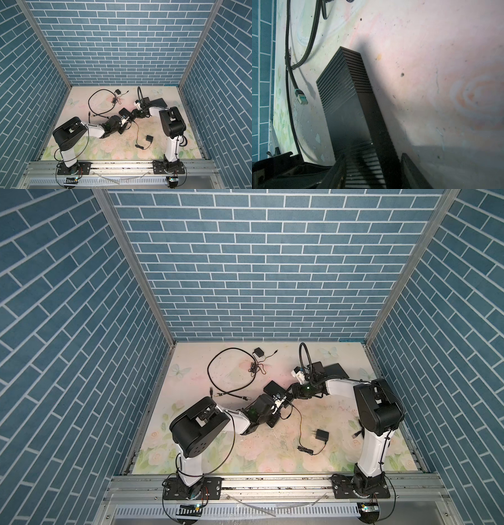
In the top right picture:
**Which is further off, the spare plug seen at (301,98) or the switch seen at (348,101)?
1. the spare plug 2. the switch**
1

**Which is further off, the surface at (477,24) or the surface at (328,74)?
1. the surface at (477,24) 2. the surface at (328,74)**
2

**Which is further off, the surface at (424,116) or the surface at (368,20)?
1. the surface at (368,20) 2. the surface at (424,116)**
1

